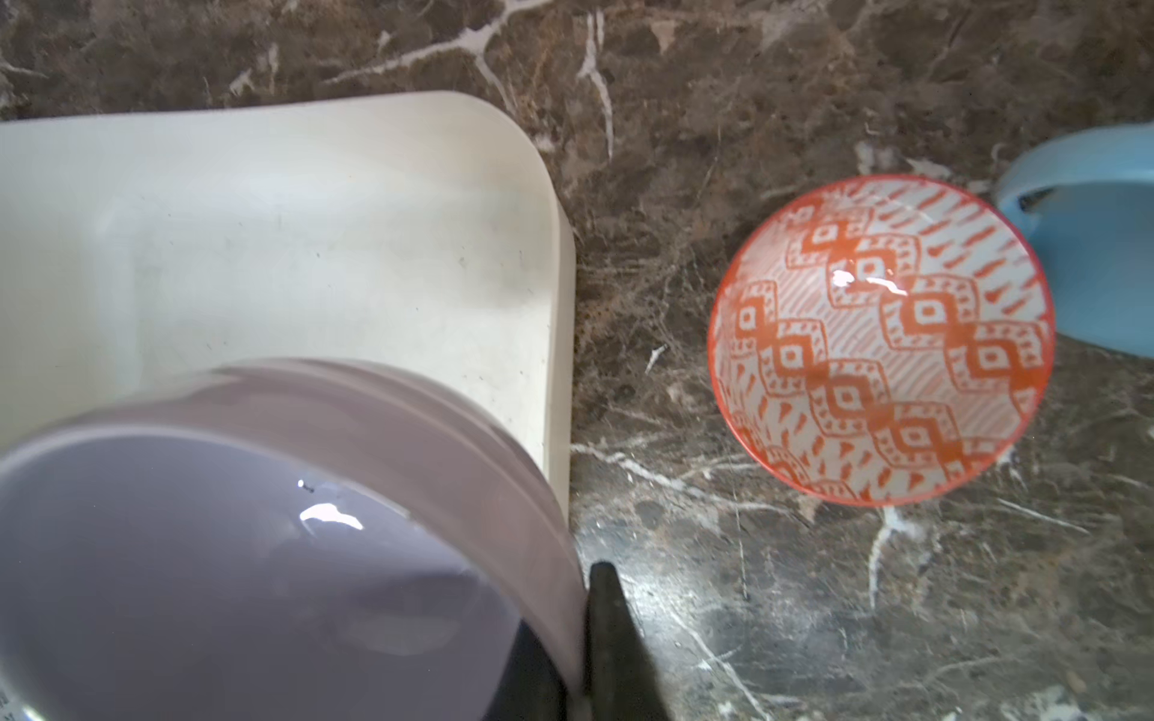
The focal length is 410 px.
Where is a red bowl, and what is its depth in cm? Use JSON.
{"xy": [883, 321], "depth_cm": 19.2}
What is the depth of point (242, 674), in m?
0.107
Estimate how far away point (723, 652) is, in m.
0.234
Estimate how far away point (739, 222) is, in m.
0.211
